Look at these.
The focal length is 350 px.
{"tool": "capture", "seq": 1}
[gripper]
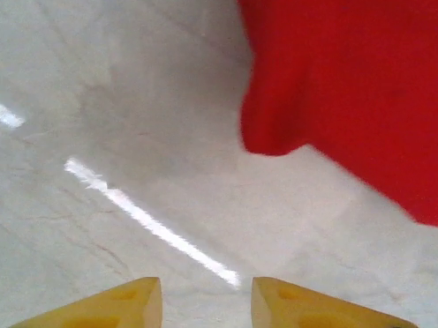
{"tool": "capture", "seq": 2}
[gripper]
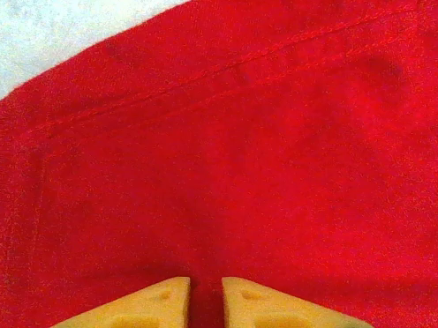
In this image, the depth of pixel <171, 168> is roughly 4 inches.
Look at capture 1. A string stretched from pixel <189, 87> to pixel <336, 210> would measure 3 inches.
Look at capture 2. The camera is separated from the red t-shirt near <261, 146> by 4 inches.
